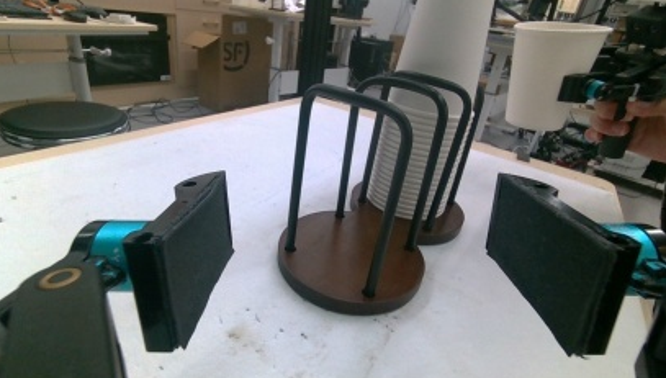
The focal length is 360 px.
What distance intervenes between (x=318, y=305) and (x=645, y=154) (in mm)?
399

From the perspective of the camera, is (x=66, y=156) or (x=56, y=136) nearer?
(x=66, y=156)

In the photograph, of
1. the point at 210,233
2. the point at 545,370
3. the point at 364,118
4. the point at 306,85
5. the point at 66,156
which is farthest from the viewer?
the point at 306,85

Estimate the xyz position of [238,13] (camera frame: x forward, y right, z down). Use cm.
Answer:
(242.4, -65.4, -120.5)

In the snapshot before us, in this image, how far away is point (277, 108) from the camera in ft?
2.04

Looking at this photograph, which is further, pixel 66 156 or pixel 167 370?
pixel 66 156

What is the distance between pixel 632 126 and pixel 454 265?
0.874ft

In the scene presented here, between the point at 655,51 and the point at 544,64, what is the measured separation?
11.5 centimetres

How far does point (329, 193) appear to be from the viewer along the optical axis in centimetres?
36.3

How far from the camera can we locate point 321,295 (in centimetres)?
22.0

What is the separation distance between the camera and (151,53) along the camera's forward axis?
252.5 cm

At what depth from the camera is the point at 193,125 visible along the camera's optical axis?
494 mm

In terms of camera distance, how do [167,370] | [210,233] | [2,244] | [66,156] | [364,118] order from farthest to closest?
[364,118] → [66,156] → [2,244] → [167,370] → [210,233]

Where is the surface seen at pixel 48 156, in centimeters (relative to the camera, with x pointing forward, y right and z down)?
(35.7, -29.2, -3.4)

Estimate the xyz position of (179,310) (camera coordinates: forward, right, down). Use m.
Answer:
(0.072, -0.032, 0.025)

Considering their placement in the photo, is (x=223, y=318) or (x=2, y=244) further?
(x=2, y=244)

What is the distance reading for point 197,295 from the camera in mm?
80

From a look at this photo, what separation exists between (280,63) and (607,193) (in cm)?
224.0

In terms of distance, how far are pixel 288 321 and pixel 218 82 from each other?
102.33 inches

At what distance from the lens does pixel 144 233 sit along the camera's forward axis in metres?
0.07

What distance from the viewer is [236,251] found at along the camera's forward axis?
0.861 feet

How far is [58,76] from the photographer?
69.11 inches

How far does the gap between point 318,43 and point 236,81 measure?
1323mm
